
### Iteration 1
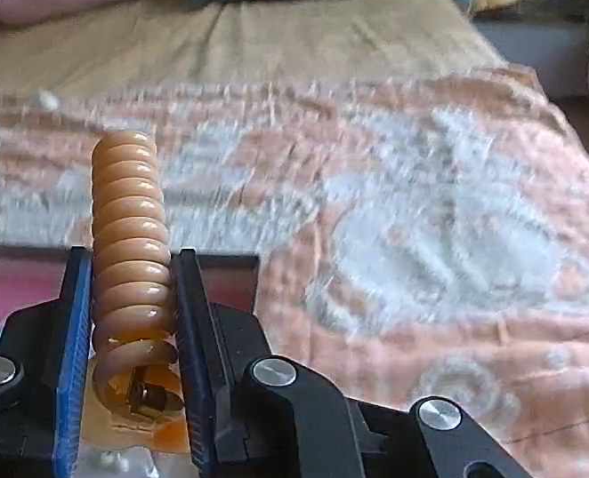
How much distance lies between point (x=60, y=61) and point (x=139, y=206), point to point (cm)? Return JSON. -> {"value_cm": 99.9}
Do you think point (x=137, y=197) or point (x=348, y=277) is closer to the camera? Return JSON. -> {"value": "point (x=137, y=197)"}
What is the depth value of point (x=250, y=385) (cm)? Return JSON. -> {"value_cm": 8.1}

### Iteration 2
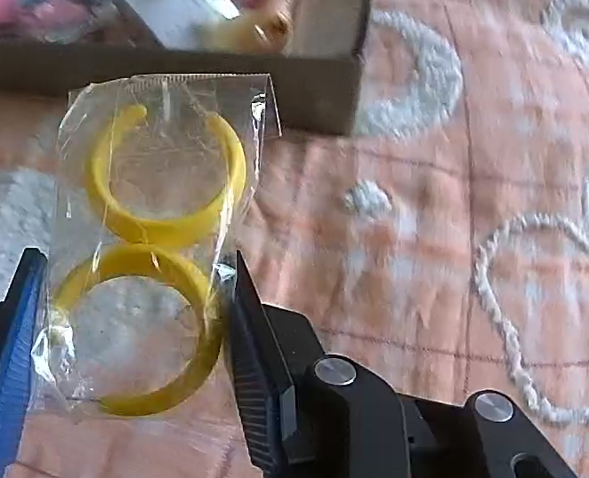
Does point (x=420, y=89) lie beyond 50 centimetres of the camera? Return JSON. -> {"value": false}
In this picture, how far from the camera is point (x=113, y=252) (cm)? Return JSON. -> {"value_cm": 10.9}
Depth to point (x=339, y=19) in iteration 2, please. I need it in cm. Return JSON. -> {"value_cm": 24.1}

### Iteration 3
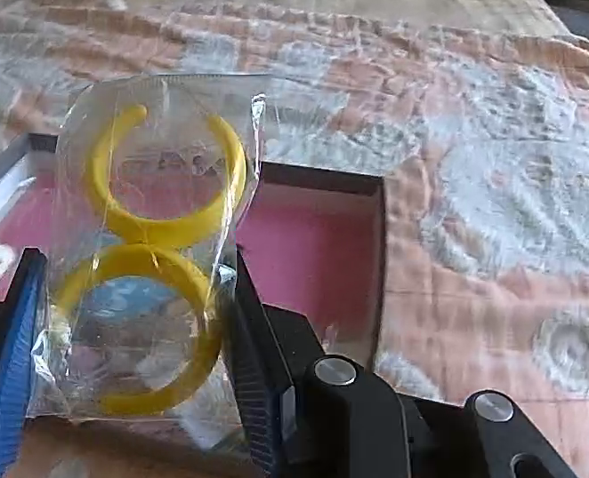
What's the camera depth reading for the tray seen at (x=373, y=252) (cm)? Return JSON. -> {"value_cm": 37.4}
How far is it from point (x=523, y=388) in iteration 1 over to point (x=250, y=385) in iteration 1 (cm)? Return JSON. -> {"value_cm": 32.6}

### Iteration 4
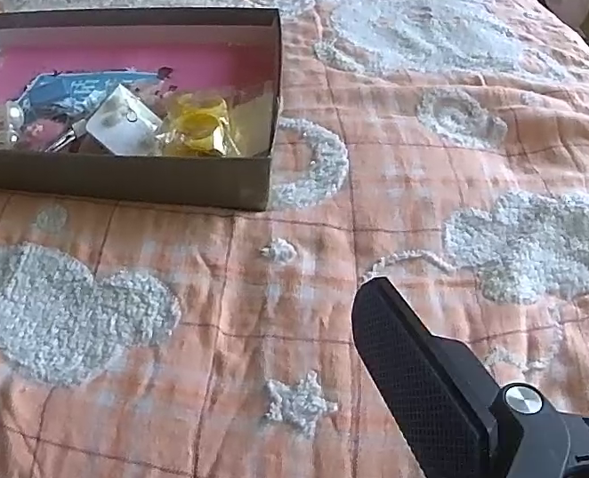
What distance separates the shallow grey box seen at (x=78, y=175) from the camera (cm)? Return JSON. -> {"value_cm": 32.2}
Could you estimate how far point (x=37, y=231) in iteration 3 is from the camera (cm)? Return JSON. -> {"value_cm": 38.0}
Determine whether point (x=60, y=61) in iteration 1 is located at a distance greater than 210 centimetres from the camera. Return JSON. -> {"value": false}
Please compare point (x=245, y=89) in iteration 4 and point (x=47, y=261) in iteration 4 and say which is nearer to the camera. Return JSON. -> {"value": "point (x=47, y=261) in iteration 4"}
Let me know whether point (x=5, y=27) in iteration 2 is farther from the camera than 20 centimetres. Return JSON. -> {"value": true}
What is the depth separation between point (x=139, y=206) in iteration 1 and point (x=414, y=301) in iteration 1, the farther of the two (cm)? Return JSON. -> {"value_cm": 30.1}
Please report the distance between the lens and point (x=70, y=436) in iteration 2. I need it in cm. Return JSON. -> {"value_cm": 16.9}
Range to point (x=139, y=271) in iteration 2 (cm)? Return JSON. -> {"value_cm": 11.0}
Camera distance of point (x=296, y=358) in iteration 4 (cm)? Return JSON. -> {"value_cm": 27.7}
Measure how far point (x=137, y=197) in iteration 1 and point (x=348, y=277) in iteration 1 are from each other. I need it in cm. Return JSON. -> {"value_cm": 34.0}
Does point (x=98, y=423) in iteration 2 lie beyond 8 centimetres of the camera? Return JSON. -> {"value": true}
